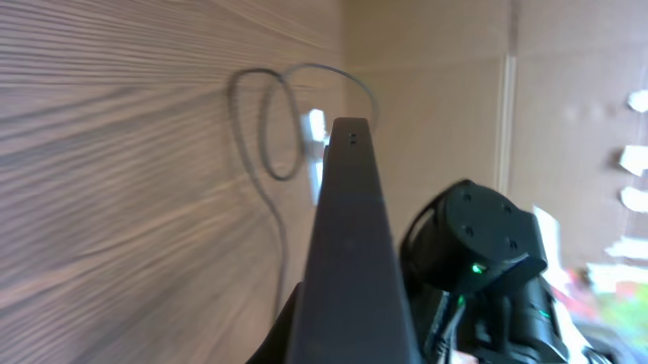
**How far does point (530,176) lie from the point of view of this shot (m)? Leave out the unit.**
0.892

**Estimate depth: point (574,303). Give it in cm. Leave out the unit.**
95.8

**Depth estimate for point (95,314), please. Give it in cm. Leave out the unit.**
25.4

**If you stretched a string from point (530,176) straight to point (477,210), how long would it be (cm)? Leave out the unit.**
82.8

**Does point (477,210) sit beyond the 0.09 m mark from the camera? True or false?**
true

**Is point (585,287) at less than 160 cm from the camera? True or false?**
true

